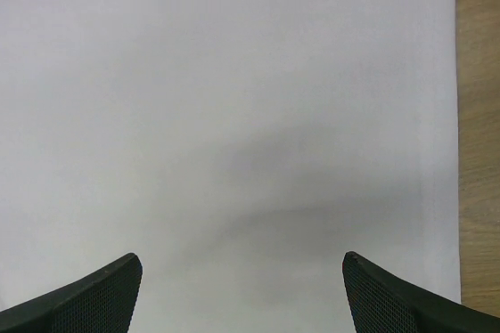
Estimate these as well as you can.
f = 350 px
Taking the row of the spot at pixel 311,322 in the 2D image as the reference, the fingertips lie above it.
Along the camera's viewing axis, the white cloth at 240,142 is 0.202 m out.
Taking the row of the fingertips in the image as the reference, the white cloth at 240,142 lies above it.
